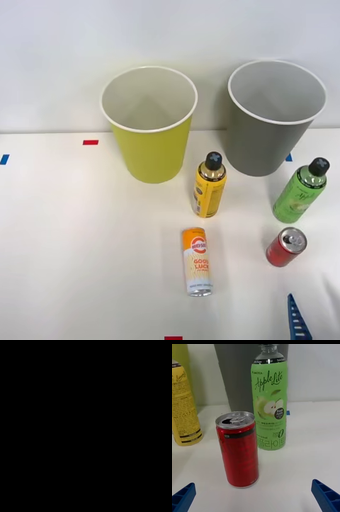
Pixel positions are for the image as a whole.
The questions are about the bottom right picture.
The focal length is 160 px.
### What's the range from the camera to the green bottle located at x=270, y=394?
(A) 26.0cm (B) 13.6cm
A

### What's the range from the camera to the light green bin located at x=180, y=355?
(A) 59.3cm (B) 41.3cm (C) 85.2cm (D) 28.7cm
B

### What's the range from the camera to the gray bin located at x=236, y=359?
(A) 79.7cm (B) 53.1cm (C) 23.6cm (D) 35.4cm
D

